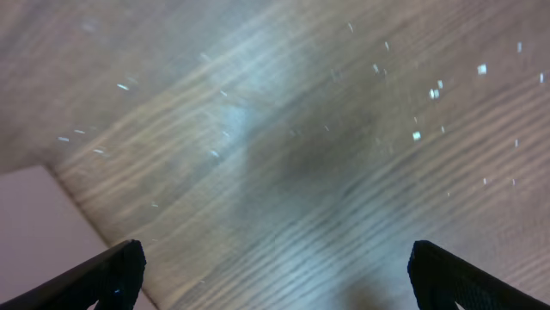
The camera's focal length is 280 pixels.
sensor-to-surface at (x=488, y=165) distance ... 248 millimetres
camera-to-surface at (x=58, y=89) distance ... 247 millimetres
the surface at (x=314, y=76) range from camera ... 238 millimetres
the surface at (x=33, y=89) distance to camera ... 248 millimetres
